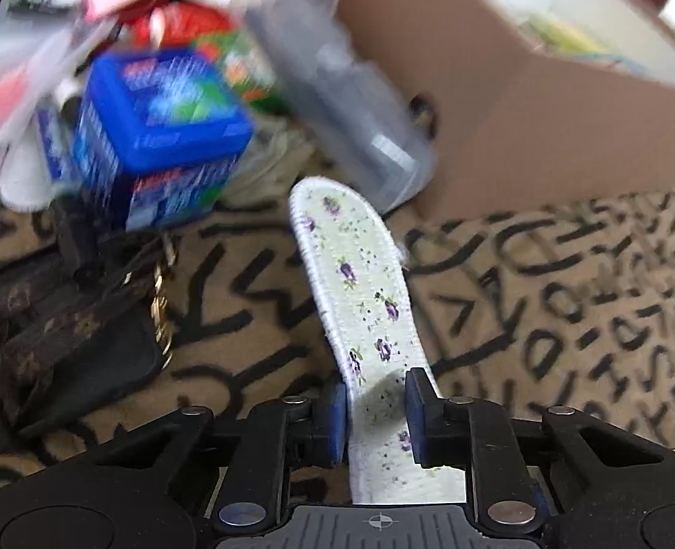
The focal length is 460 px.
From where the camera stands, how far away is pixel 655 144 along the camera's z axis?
24.5 cm

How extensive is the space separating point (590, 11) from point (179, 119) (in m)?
0.457

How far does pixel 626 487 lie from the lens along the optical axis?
5.8 cm

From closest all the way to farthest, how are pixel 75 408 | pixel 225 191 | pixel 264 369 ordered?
1. pixel 75 408
2. pixel 264 369
3. pixel 225 191

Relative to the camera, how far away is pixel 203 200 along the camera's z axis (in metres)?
0.185

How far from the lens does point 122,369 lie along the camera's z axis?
0.153m

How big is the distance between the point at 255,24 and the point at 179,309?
16.1cm

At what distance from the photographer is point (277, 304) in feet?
0.626

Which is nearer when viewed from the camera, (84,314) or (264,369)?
(84,314)

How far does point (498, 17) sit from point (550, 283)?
0.483 feet

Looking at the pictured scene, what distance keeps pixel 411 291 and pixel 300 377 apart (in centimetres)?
6.8

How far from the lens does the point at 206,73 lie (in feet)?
0.542

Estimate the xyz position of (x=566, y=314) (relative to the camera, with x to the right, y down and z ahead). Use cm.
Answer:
(12.4, 2.2, 22.7)

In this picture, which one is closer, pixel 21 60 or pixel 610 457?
pixel 610 457

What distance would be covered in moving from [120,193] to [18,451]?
10.4 centimetres

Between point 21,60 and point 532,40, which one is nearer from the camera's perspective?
point 532,40

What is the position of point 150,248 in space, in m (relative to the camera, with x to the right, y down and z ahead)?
(-0.070, -0.010, 0.161)

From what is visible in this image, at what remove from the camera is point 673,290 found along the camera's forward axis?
0.265 meters

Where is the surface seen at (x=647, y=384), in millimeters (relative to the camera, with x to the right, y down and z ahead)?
(176, 64, 213)

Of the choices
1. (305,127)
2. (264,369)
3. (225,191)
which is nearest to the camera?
(264,369)

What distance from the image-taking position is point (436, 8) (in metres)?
0.190

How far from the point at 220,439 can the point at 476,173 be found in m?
0.175

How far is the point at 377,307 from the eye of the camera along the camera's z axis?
0.541ft
